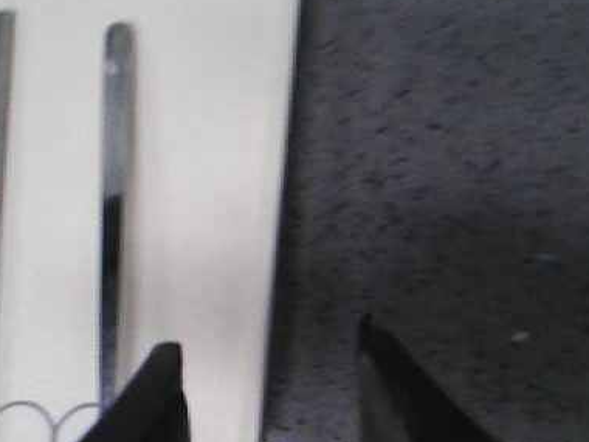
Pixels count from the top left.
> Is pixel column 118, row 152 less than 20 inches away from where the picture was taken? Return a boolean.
True
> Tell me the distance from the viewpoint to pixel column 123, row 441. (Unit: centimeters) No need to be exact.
~8 centimeters.
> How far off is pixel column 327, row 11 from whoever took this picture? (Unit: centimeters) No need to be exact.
~24 centimeters.
